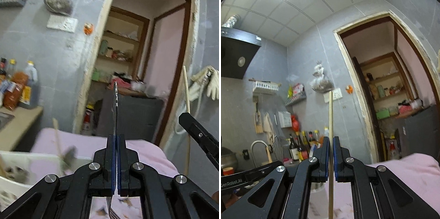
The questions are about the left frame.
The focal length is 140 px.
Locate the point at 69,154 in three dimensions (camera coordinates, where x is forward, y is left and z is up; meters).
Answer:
(0.198, 0.061, -0.068)

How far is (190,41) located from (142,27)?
1304 millimetres

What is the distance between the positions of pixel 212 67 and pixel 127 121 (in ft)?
2.922

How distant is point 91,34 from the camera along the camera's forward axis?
728 millimetres

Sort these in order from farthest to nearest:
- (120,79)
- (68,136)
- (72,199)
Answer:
(120,79) → (68,136) → (72,199)

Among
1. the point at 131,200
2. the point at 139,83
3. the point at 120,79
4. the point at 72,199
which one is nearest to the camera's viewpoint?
the point at 72,199

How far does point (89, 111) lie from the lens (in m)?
1.904

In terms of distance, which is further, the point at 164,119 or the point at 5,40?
the point at 164,119

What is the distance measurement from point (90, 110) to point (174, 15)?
1.700 meters

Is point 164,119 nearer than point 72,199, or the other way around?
point 72,199

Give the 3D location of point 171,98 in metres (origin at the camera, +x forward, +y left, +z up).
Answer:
(1.068, -0.506, 0.086)

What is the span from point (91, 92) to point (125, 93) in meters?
0.966

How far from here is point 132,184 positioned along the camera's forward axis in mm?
71

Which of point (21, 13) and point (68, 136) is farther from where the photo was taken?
point (21, 13)

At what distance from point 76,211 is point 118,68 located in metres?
2.209

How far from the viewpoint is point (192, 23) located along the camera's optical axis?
848mm

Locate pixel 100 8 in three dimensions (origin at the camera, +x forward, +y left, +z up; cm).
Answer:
(68.6, 6.1, 60.4)

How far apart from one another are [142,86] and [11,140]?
148.1cm

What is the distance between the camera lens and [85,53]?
75.5cm

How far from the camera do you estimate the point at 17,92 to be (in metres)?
0.600

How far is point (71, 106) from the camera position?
2.697ft

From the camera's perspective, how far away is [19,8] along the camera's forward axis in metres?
0.560

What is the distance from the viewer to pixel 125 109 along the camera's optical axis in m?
1.295
